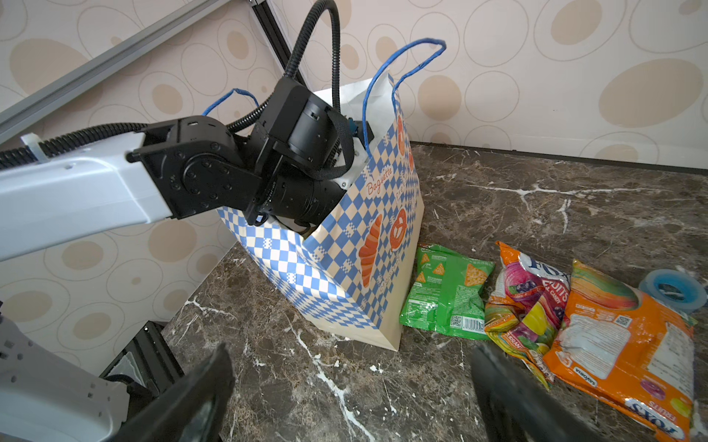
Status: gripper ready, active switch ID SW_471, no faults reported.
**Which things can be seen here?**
A robot arm, a paper bag, snack packets, a blue tape roll and a patterned wall.

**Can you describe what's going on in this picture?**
A robot arm is reaching into a checked paper bag on a dark marble-patterned surface, with several colourful snack packets and a roll of tape lying nearby.

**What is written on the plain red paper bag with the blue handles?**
The bag isn't plain red; it's blue and white checked.

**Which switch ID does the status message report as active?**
SW_471

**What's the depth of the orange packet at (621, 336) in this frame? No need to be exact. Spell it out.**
Two hundred seventy-six millimetres.

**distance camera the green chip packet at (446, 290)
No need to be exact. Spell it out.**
Three hundred sixty-eight millimetres.

